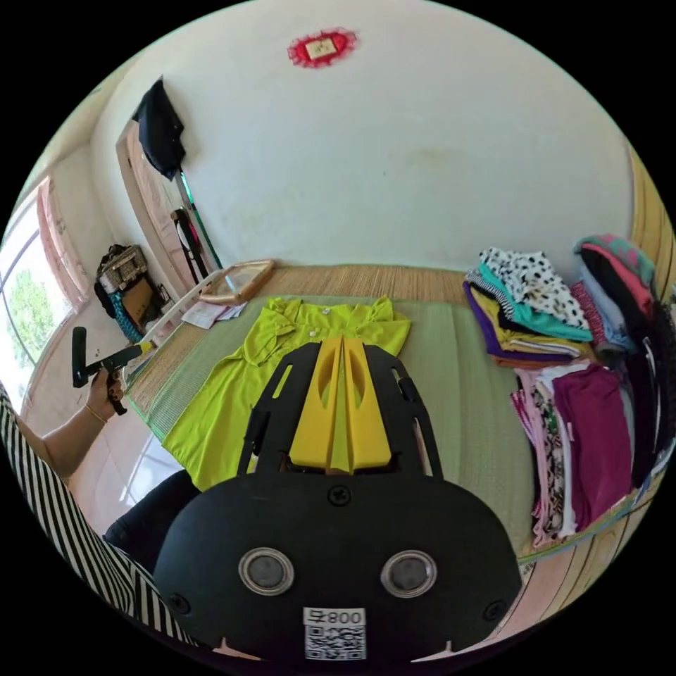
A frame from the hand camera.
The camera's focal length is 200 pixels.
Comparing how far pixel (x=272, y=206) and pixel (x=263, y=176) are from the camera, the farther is pixel (x=272, y=206).
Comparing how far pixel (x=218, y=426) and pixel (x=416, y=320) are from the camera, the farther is pixel (x=416, y=320).
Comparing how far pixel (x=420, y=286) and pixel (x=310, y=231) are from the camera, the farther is pixel (x=310, y=231).
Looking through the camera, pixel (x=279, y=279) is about 99.9 cm away.
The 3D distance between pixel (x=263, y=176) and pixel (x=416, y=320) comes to 97.1 cm.
